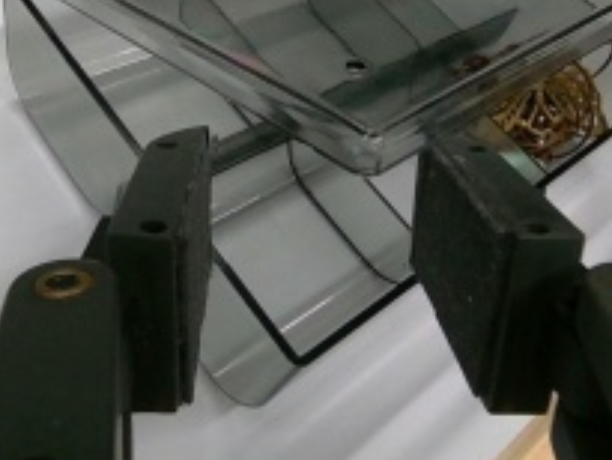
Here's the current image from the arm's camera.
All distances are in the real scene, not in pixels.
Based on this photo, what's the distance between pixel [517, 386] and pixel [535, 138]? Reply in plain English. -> The 3D distance between pixel [517, 386] and pixel [535, 138] comes to 17.1 cm.
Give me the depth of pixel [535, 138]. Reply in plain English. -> The z-distance from the camera to pixel [535, 138] is 22.2 cm.
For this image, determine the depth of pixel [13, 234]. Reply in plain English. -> From where the picture was taken, pixel [13, 234] is about 16.8 cm away.
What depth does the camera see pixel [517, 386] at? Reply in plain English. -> Pixel [517, 386] lies at roughly 6.7 cm from the camera.
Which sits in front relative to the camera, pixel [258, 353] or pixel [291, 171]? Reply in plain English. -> Of pixel [258, 353] and pixel [291, 171], the lower depth value goes to pixel [258, 353].
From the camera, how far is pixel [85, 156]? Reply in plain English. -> The distance from the camera to pixel [85, 156] is 16.5 cm.
